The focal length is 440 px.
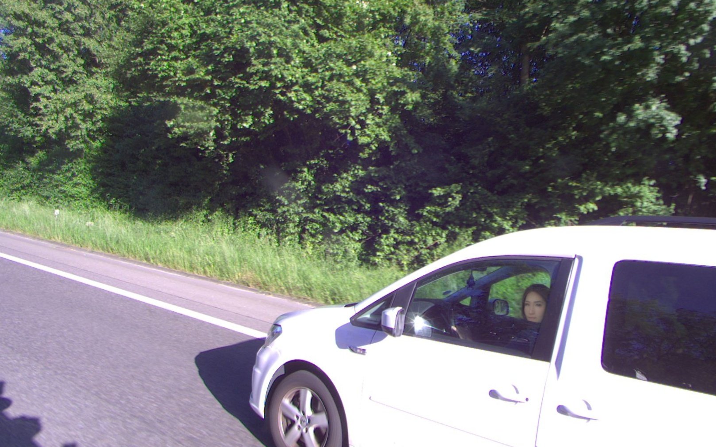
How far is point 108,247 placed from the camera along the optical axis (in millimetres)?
14986

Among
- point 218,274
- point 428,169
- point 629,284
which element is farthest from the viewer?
point 428,169

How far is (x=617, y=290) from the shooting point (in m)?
2.04

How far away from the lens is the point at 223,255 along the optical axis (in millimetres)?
12318

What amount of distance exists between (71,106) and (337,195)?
16338 mm

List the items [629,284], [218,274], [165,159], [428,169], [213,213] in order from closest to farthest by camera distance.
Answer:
[629,284], [218,274], [428,169], [213,213], [165,159]

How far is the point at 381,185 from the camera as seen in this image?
12.8 meters

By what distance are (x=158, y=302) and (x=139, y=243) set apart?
737 cm

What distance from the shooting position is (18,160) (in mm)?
28788

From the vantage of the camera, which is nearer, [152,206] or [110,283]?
[110,283]

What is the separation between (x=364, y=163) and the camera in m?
13.8

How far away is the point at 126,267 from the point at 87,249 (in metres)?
4.46

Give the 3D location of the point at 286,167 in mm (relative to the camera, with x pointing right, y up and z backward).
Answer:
(-2471, 1859, -15523)

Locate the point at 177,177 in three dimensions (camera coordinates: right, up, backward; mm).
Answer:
(-7811, 1914, -19602)

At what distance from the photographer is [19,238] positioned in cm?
1765

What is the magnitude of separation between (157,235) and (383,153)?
9558 millimetres

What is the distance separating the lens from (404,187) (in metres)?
14.2

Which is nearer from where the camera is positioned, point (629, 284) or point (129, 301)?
point (629, 284)

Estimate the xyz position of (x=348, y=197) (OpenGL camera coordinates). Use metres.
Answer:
(-0.27, 0.80, -14.05)

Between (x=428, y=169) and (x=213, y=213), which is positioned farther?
(x=213, y=213)

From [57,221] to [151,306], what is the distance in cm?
1450

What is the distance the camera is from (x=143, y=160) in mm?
21328

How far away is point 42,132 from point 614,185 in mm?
27573
